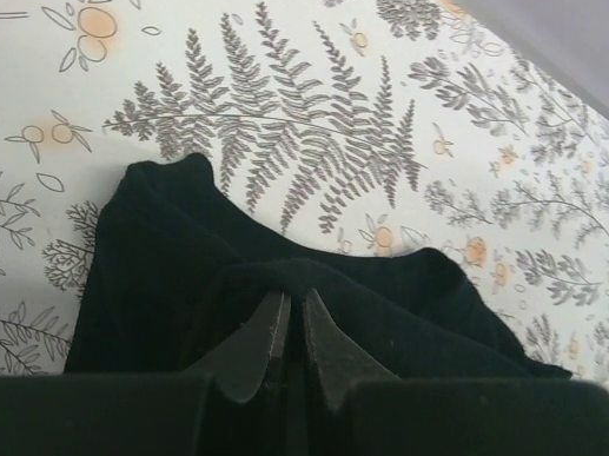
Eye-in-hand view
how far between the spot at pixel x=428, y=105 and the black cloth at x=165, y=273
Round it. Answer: Roughly 17 cm.
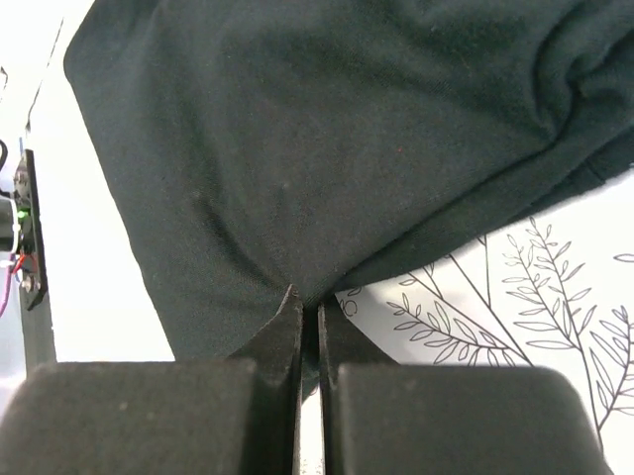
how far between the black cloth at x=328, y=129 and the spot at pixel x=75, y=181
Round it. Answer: Roughly 31 cm.
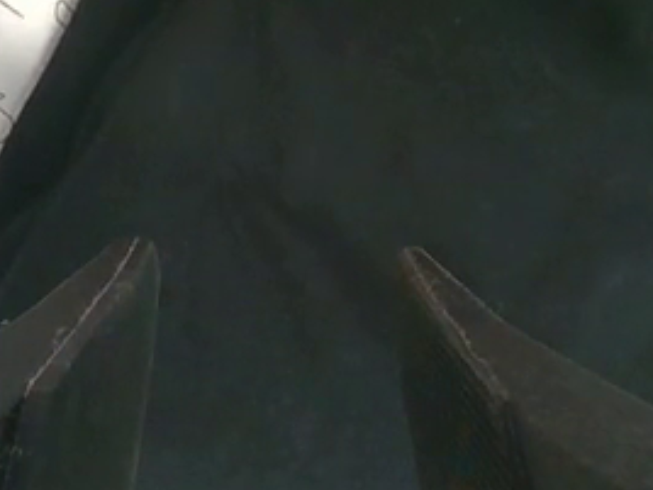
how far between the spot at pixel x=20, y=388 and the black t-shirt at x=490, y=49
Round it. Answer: Roughly 20 cm.
